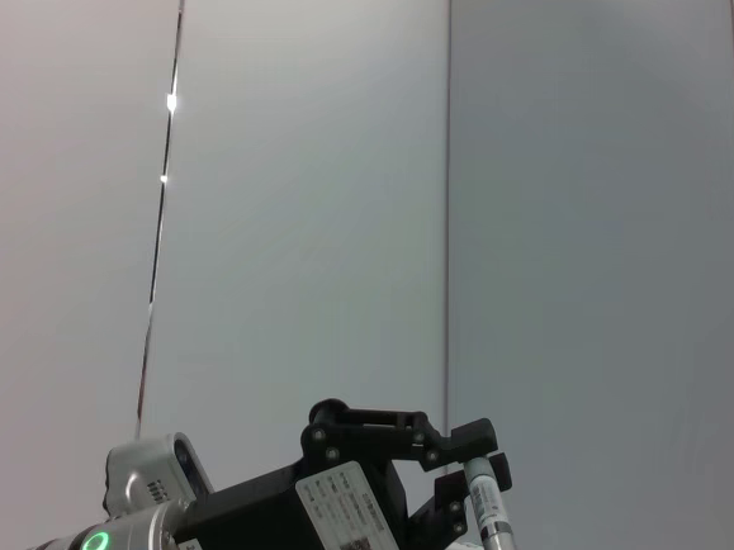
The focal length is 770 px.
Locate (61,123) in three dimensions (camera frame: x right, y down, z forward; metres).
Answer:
(-0.327, -0.162, 0.843)

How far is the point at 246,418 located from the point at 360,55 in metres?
0.486

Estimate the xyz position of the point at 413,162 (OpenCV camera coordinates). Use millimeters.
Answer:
(61, -147, 1003)

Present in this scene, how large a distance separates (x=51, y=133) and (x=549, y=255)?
54.3cm

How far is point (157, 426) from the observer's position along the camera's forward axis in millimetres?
819

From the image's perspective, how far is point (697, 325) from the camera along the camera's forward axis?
63.2cm

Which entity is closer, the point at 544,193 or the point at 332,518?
the point at 332,518

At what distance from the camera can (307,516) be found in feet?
0.847

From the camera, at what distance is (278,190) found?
92.5 centimetres

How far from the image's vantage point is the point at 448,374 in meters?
0.923

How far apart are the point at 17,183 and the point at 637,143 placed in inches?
24.33

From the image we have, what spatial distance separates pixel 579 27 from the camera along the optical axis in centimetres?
80.4

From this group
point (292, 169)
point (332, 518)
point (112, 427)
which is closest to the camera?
point (332, 518)

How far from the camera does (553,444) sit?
2.476 ft

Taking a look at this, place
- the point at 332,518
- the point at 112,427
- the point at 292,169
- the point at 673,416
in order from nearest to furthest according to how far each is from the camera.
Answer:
1. the point at 332,518
2. the point at 673,416
3. the point at 112,427
4. the point at 292,169

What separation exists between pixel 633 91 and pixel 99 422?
621 mm

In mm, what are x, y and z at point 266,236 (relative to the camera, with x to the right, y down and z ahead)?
(-118, -46, 908)

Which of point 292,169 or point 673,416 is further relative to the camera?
point 292,169

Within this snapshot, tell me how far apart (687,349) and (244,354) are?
468 mm

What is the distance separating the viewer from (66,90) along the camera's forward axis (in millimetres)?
852

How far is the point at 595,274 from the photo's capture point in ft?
2.425

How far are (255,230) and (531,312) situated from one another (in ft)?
1.093

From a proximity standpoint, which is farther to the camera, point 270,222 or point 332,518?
point 270,222
